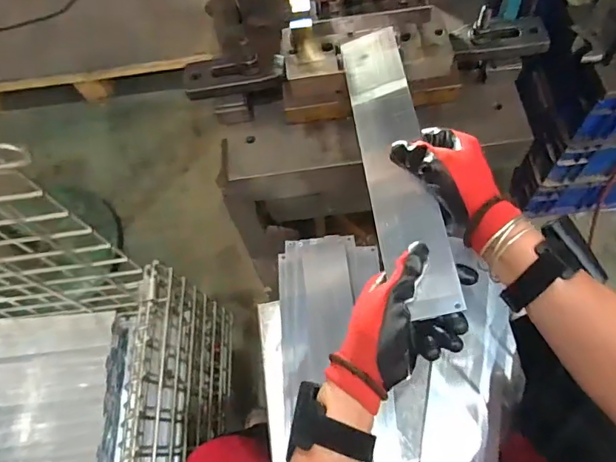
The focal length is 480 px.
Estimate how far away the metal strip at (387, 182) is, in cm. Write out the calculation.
Edge pixels: (358, 36), (434, 318)
Physical span ≈ 29.0 cm
Apparent span = √((434 − 358)² + (318 − 36)²) = 292 px
Depth = focal length × physical span ÷ apparent span = 480 × 29.0 ÷ 292 = 47.7 cm
